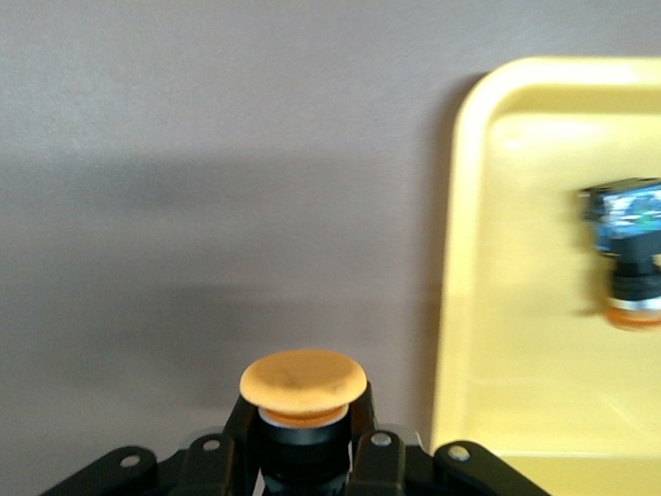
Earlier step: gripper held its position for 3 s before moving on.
Range to the point at (x=304, y=382)? [mm]
About 131 mm.
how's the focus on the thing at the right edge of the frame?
a bit blurry
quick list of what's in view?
yellow tray, blue-and-black device with orange end, orange-yellow round cap, black gripper parts, grey surface
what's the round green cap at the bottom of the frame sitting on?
The cap is orange-yellow, not green, and it sits on a black cylindrical part.
Find the depth of the surface at (x=486, y=210). [mm]
The depth is 250 mm.
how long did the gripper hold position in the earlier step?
3 s
